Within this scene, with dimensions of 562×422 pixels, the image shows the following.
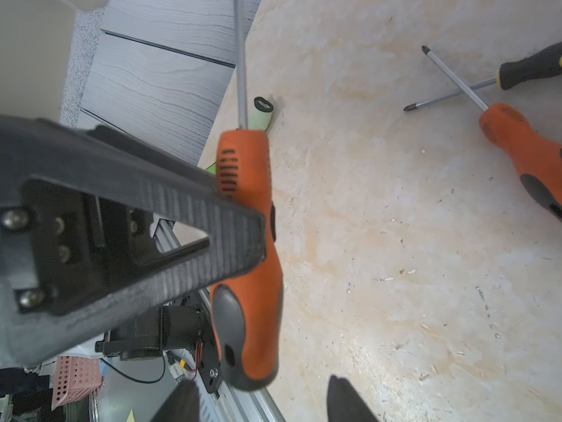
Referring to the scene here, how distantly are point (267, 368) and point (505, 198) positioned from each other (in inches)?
8.54

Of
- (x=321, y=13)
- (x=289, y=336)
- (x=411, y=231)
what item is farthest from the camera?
(x=321, y=13)

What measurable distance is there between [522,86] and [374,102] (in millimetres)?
120

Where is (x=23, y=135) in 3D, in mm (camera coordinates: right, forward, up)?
(-61, 63, 17)

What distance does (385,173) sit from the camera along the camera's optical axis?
11.31 inches

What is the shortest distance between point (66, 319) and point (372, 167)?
0.281 metres

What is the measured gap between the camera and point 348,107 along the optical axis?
0.336m

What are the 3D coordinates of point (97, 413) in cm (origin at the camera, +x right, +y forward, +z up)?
(-50.3, 70.7, -51.5)

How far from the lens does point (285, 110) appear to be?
41.4 centimetres

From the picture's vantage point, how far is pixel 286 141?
1.310 feet

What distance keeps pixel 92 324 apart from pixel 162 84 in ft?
2.397

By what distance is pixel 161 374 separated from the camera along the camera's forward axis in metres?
0.501

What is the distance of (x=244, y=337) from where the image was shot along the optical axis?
9.3 centimetres

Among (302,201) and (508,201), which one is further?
(302,201)

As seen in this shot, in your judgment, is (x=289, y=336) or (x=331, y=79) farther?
(x=331, y=79)

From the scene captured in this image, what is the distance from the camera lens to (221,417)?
0.370m

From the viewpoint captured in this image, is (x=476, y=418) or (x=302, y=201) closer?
(x=476, y=418)

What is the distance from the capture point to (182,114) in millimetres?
625

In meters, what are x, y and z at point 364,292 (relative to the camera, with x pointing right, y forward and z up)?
(0.080, 0.275, -0.075)

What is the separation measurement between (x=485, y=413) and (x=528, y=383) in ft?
0.110

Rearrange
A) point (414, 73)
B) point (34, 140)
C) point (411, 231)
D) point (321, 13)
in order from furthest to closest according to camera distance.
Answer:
point (321, 13) > point (414, 73) > point (411, 231) > point (34, 140)

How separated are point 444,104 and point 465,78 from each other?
0.89 inches

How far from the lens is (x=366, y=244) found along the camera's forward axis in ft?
0.930
